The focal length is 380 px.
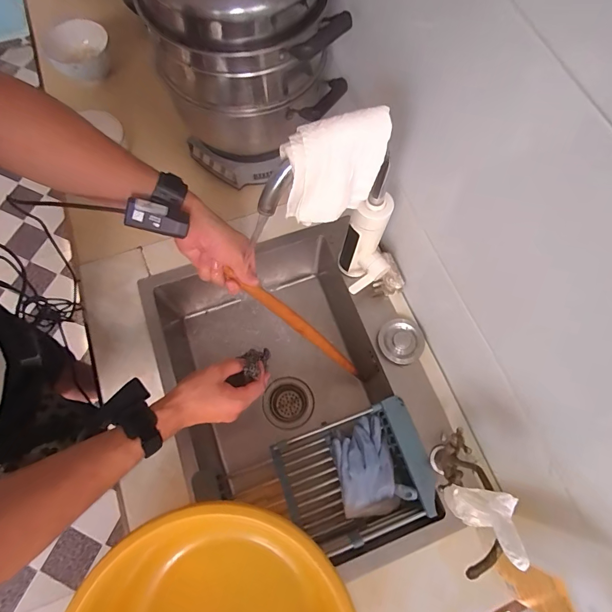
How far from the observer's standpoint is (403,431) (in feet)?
2.15

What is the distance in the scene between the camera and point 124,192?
1.443 feet

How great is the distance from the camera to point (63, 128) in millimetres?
396

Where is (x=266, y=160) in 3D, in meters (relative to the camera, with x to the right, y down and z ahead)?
(-0.076, -0.277, 0.718)

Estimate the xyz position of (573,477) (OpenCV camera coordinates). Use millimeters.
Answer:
(327, 210, 463)

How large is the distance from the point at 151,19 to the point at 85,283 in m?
0.46

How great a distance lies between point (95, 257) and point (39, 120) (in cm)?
39.9

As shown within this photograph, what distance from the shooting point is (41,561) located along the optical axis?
1145 millimetres

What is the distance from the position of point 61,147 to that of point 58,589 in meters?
1.33

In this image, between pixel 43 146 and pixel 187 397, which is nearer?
pixel 43 146

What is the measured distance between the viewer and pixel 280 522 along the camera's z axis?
477 mm

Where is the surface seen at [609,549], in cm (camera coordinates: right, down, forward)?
(33.6, 27.0, 41.8)

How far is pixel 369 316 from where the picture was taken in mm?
742

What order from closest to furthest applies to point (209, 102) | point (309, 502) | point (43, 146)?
1. point (43, 146)
2. point (209, 102)
3. point (309, 502)

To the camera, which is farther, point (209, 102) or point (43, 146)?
point (209, 102)

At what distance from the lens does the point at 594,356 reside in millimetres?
551

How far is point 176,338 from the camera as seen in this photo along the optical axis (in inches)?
30.97

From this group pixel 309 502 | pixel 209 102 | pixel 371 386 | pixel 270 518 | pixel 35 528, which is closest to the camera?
pixel 35 528

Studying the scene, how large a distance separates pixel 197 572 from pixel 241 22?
2.661ft

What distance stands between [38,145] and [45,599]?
134.6 cm

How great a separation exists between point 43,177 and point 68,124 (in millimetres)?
65

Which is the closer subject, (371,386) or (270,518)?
(270,518)

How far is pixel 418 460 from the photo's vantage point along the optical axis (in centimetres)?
63.7
